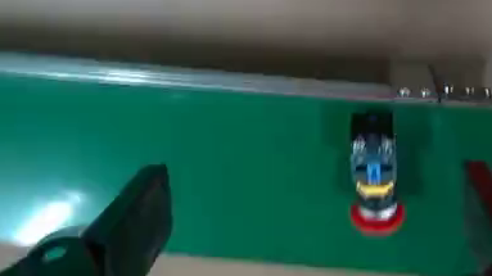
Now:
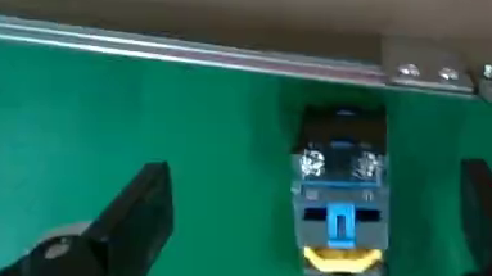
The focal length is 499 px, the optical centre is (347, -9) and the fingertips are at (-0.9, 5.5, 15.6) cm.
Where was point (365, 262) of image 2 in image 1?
[386, 188]
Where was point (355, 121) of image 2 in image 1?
[378, 122]
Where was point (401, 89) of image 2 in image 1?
[400, 102]
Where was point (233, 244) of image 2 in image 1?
[316, 184]
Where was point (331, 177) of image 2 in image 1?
[368, 152]
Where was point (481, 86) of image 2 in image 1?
[442, 99]
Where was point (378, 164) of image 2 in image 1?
[390, 144]
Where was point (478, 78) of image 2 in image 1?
[441, 94]
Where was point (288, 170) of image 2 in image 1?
[346, 148]
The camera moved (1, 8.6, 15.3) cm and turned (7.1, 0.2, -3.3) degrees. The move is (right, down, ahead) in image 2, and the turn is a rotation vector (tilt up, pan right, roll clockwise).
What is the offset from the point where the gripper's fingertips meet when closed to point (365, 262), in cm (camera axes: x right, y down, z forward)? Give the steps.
In image 1: (386, 188)
Lens distortion: small
Corrected for the turn = (386, 188) rotated by (-7.1, -0.2, 3.3) degrees = (373, 266)
Parallax in x = 373 - 365 = 8 px, too small to triangulate
Depth by eye ≈ 15.4 cm
Right of the camera = (x - centre x) × depth / focal length = (365 - 347) × 15.4 / 499 = 0.6 cm
Down from the camera = (y - centre y) × depth / focal length = (262 - (-9)) × 15.4 / 499 = 8.4 cm
From the fingertips = (right, down, depth) - fingertips = (0.6, 8.4, 15.4) - (-0.9, 5.5, 15.6) = (1.5, 2.9, -0.2) cm
Is that point where the fingertips would close? no
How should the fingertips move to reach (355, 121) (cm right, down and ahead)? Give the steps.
In image 1: (378, 122)
Lens distortion: small
Corrected for the turn = (378, 122) rotated by (-7.1, -0.2, 3.3) degrees = (368, 192)
Parallax in y = 192 - 121 = 71 px
Pixels from centre = 192 - (-9) = 201 px
Depth = (focal length × move down - pixels from centre × move ahead) / parallax = (499 × 8.6 - 201 × 15.3) / 71 = (4291.4 - 3075.3) / 71 = 1216.1 / 71 = 17.1 cm
Right of the camera = (x - centre x) × depth / focal length = (355 - 347) × 17.1 / 499 = 0.3 cm
Down from the camera = (y - centre y) × depth / focal length = (121 - (-9)) × 17.1 / 499 = 4.5 cm
From the fingertips = (right, down, depth) - fingertips = (0.3, 4.5, 17.1) - (-0.9, 5.5, 15.6) = (1.2, -1.0, 1.5) cm
Is that point where the fingertips would close? no
